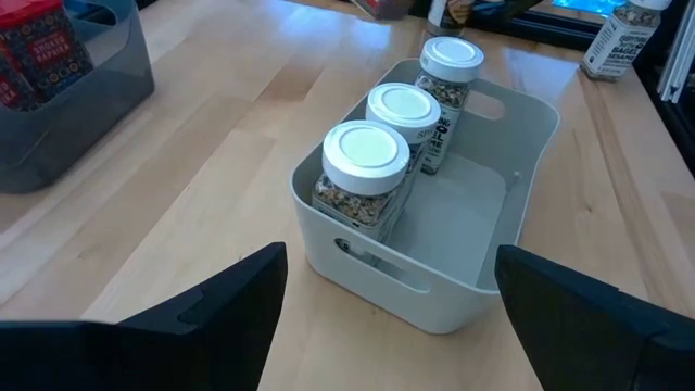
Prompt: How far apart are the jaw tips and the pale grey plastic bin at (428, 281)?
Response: It's 84 mm.

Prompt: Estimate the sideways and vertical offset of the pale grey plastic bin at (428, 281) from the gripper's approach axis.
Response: The gripper should go 30 mm right and 48 mm down.

